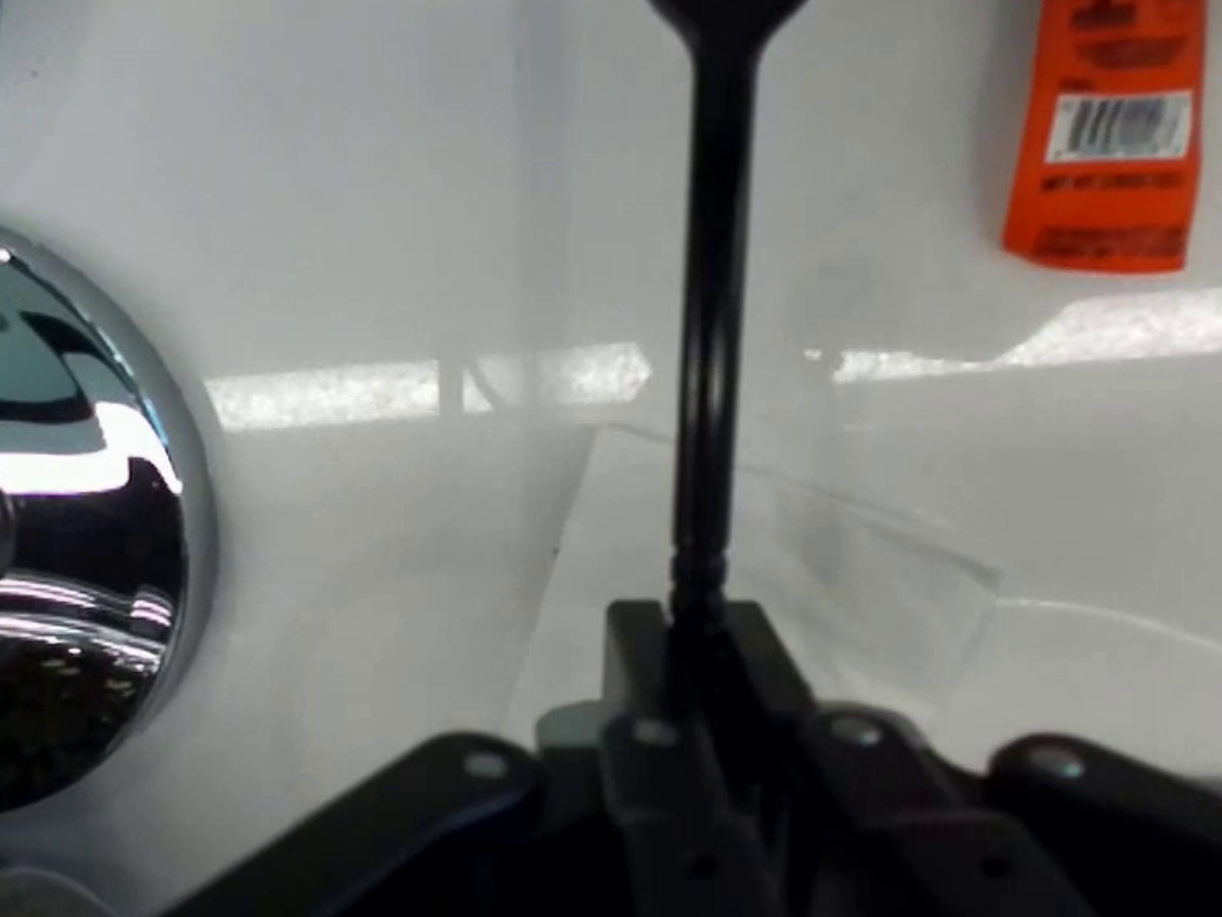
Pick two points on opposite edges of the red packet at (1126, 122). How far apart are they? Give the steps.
Real size ≈ 2.9 cm
Endpoints: (1027, 109), (1199, 133)
Size in pixels = √((1199 - 1027)² + (133 - 109)²) = 174 px
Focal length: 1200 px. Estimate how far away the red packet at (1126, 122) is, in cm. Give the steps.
Distance = focal length · real size / size in pixels = 1200 · 2.9 / 174 = 20.0 cm
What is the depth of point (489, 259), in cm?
23.0
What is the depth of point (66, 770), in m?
0.255
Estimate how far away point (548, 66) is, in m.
0.219
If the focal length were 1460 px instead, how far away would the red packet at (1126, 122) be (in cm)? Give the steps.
Distance = focal length · real size / size in pixels = 1460 · 2.9 / 174 = 24.3 cm
